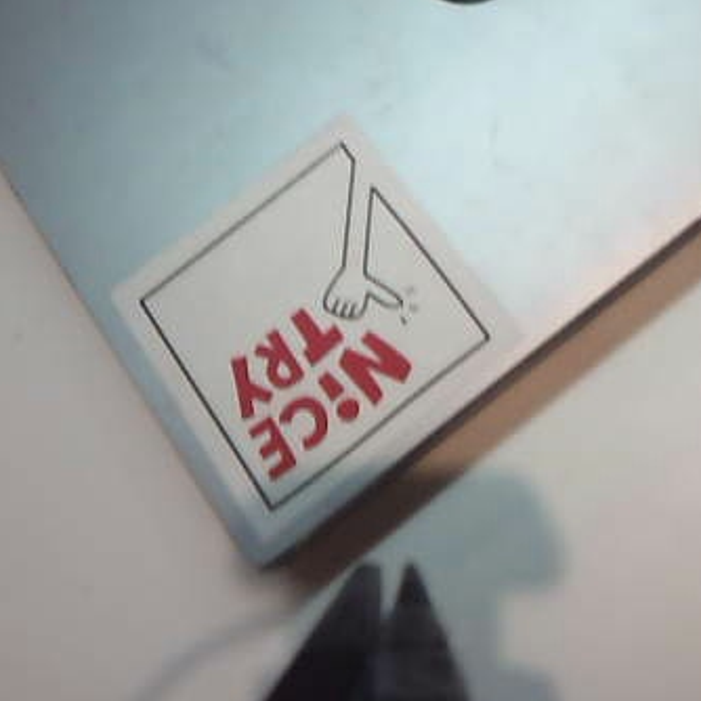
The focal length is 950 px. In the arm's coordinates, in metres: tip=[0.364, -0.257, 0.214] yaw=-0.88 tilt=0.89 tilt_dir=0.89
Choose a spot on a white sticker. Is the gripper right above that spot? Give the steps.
White sticker: pixel (322, 309)
Where the gripper would land: (596, 591)
Offset right in the image ~ -0.074 m
Offset up in the image ~ 0.073 m
Image right, in the arm's axes = (cos(yaw), sin(yaw)) = (cos(-0.88), sin(-0.88)) = (0.637, -0.771)
Image up, in the arm's axes = (-sin(yaw), cos(yaw)) = (0.771, 0.637)
Move = offset right * image right + offset up * image up = -0.074 * (0.637, -0.771) + 0.073 * (0.771, 0.637) = (0.009, 0.104) m
Target = tip + move = (0.364, -0.257) + (0.009, 0.104) = (0.373, -0.153) m
Length of the move = sqrt(0.009**2 + 0.104**2) = 0.104 m
Lined up (within 0.02 m)? 0.104 >= 0.02, so no
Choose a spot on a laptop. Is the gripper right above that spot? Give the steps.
Laptop: pixel (460, 7)
Where the gripper would land: (596, 591)
Offset right in the image ~ -0.034 m
Offset up in the image ~ 0.166 m
Image right, in the arm's axes = (cos(yaw), sin(yaw)) = (cos(-0.88), sin(-0.88)) = (0.637, -0.771)
Image up, in the arm's axes = (-sin(yaw), cos(yaw)) = (0.771, 0.637)
Move = offset right * image right + offset up * image up = -0.034 * (0.637, -0.771) + 0.166 * (0.771, 0.637) = (0.106, 0.132) m
Target = tip + move = (0.364, -0.257) + (0.106, 0.132) = (0.470, -0.125) m
Length of the move = sqrt(0.106**2 + 0.132**2) = 0.169 m
Lined up (within 0.02 m)? 0.169 >= 0.02, so no
